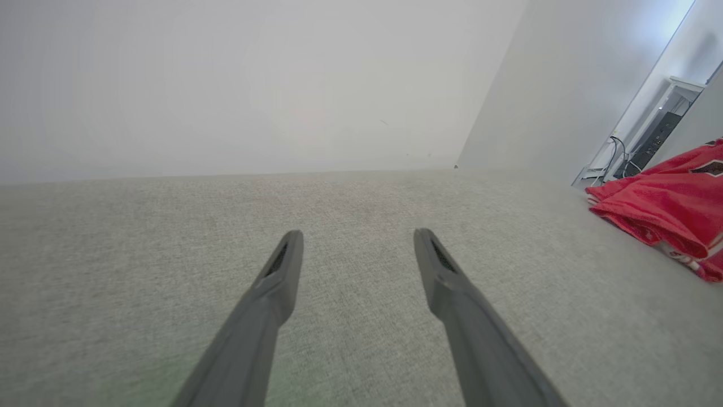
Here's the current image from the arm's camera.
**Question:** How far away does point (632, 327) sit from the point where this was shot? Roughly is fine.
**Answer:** approx. 20 centimeters

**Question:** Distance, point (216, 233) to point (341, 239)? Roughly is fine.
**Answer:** approx. 9 centimeters

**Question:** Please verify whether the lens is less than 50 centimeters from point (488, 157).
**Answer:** no

